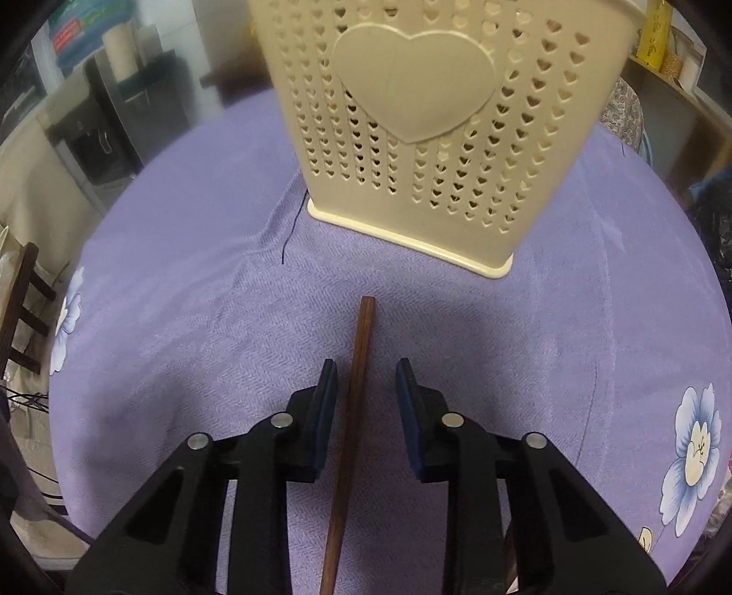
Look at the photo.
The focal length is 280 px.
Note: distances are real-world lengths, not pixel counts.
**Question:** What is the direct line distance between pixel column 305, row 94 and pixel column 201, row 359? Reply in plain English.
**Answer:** Straight-line distance, pixel column 305, row 94 to pixel column 201, row 359: 14.1 centimetres.

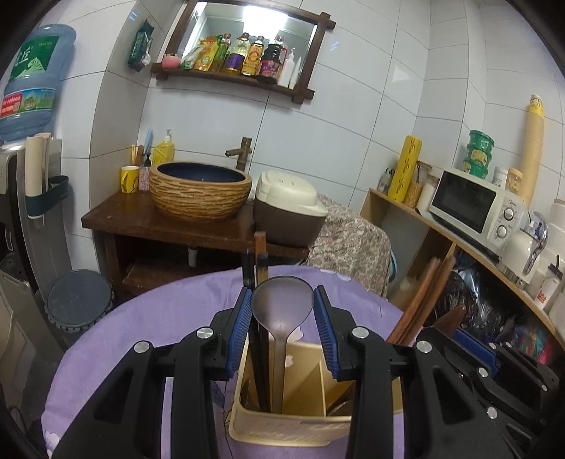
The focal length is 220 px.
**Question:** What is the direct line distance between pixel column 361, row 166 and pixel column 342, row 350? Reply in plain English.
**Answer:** Straight-line distance, pixel column 361, row 166 to pixel column 342, row 350: 119.4 centimetres.

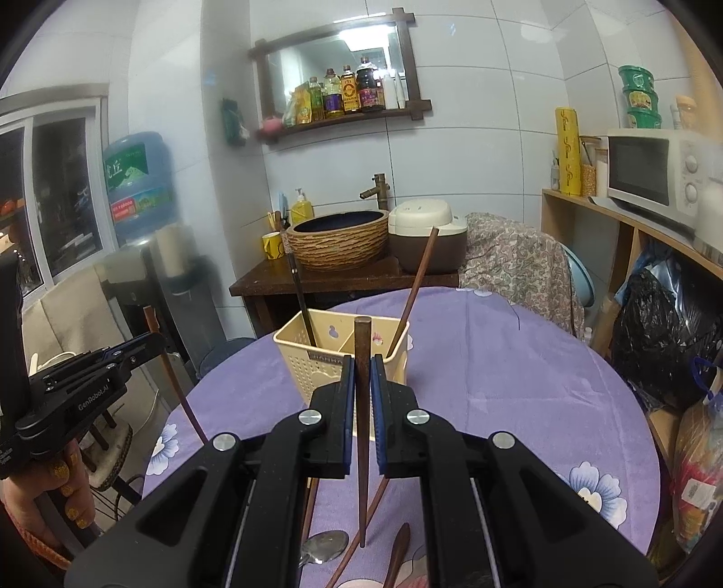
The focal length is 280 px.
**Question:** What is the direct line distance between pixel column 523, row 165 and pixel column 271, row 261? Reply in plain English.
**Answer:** Straight-line distance, pixel column 523, row 165 to pixel column 271, row 261: 118.9 centimetres.

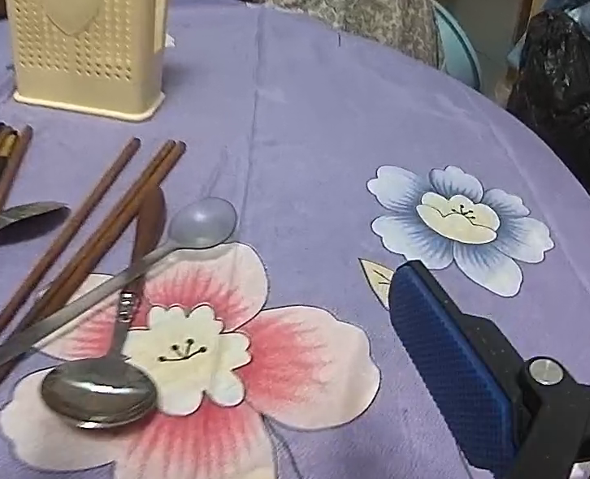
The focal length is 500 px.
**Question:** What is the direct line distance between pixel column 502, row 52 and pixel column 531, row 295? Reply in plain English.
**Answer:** Straight-line distance, pixel column 502, row 52 to pixel column 531, row 295: 107.0 centimetres.

